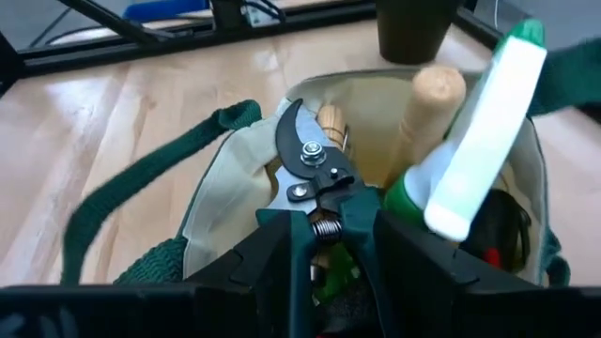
Input: To center the wooden handle at <437, 98> on the gripper's axis, what sideways and vertical motion is required (millimetres)? Format: JSON Use signs: + is left and down.
Output: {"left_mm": -34, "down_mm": -43}
Input: how far ahead along the gripper direction is the wooden handle at <437, 98>
[millimetres] Format: JSON
Output: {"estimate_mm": 7}
